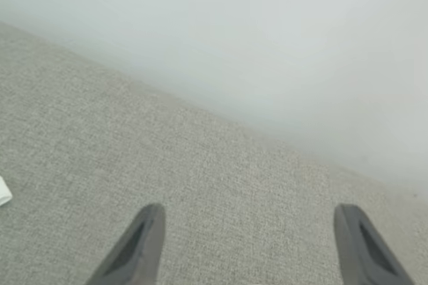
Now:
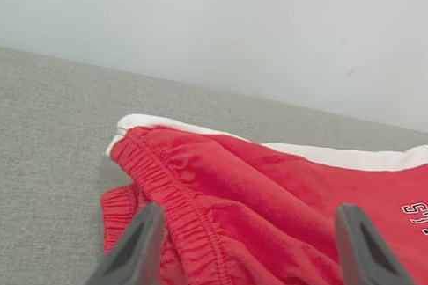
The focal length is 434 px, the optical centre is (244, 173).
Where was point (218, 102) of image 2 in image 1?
[344, 200]
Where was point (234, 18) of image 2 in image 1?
[370, 75]
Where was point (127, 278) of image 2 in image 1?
on the gripper
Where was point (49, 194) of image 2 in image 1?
out of view
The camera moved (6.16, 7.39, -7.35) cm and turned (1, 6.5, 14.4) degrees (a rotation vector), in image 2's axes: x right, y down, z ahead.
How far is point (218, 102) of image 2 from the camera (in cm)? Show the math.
In image 1: (344, 200)
Lens distortion: small
Corrected for the turn = (344, 200) rotated by (-1, -6.5, -14.4) degrees = (298, 188)
Parallax in y = 188 - 102 = 86 px
Pixels from centre = 188 - 173 = 15 px
Depth = (focal length * move down - pixels from centre * move ahead) / parallax = (434 * 7.39 - 15 * (-7.35)) / 86 = (3207.26 - (-110.25)) / 86 = 3317.51 / 86 = 38.6 cm
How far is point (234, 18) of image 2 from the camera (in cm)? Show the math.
In image 1: (370, 75)
Lens distortion: small
Corrected for the turn = (370, 75) rotated by (-1, -6.5, -14.4) degrees = (292, 64)
Parallax in x = 292 - 234 = 58 px
Pixels from centre = 292 - 244 = 48 px
Depth = (focal length * move right - pixels from centre * move ahead) / parallax = (434 * 6.16 - 48 * (-7.35)) / 58 = (2673.44 - (-352.8)) / 58 = 3026.24 / 58 = 52.2 cm
